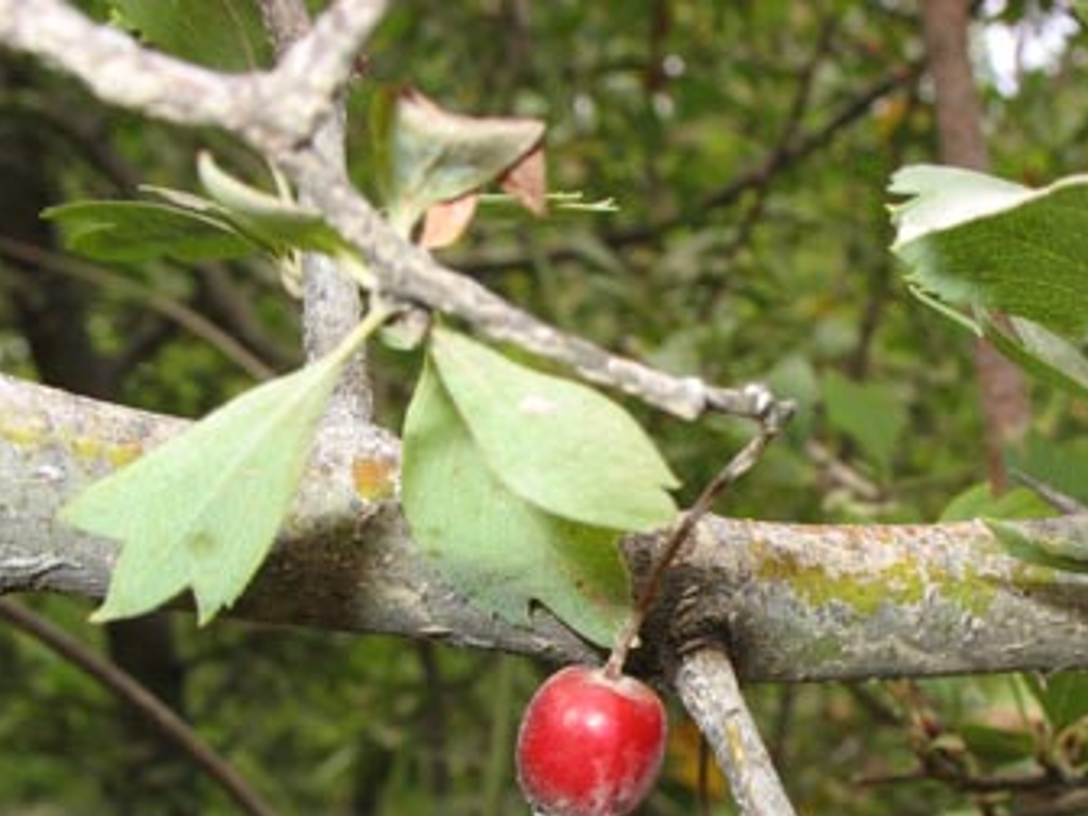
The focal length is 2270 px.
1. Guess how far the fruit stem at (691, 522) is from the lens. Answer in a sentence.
The camera sees the fruit stem at (691, 522) at a depth of 11.2 centimetres.
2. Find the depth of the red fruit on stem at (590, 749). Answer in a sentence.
The estimated depth of the red fruit on stem at (590, 749) from the camera is 11.8 centimetres.
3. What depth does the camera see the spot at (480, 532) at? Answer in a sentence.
From the look of it, the spot at (480, 532) is 11.2 centimetres from the camera.
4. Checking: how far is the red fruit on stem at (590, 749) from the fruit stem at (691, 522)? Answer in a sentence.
The 3D distance between the red fruit on stem at (590, 749) and the fruit stem at (691, 522) comes to 1.4 centimetres.
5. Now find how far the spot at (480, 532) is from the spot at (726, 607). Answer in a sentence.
The spot at (480, 532) lies at a distance from the spot at (726, 607) of about 1.6 centimetres.
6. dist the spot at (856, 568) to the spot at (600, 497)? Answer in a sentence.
The real-world distance between the spot at (856, 568) and the spot at (600, 497) is approximately 2.6 centimetres.
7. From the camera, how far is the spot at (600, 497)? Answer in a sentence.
Looking through the camera, the spot at (600, 497) is about 10.3 centimetres away.
